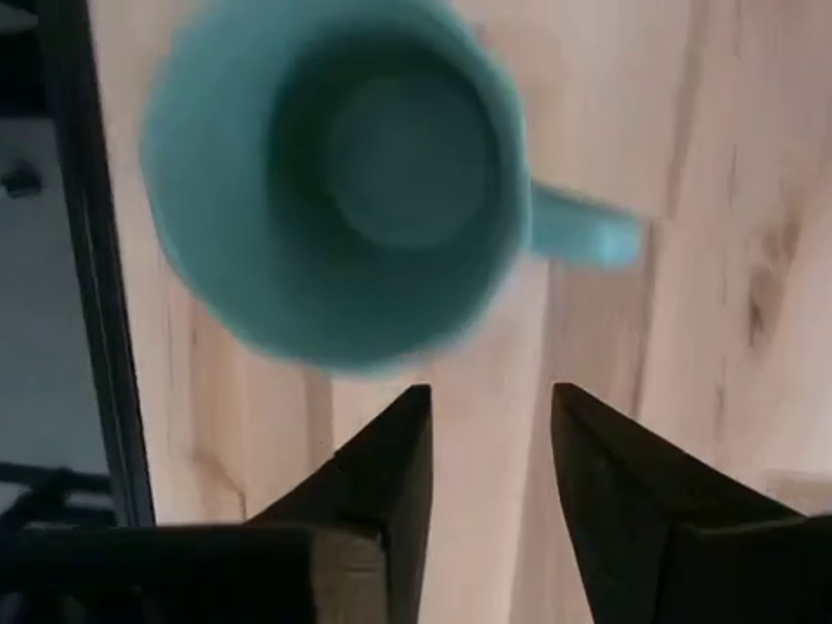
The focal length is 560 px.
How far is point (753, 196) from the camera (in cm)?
20.1
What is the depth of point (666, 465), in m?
0.07
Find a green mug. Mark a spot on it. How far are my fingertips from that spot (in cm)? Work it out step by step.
Where the fingertips would meet: at (498, 410), depth: about 10.9 cm
Green mug: at (351, 207), depth: about 21.7 cm
Ahead = object depth - fingertip depth = 21.7 - 10.9 = 10.8 cm
Right of the fingertips: about -4.6 cm
Down from the fingertips: about -6.0 cm
Straight-line distance = sqrt(ahead^2 + right^2 + down^2) = sqrt(10.8^2 + (-4.6)^2 + (-6.0)^2) = 13.2 cm
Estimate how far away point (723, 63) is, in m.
0.19
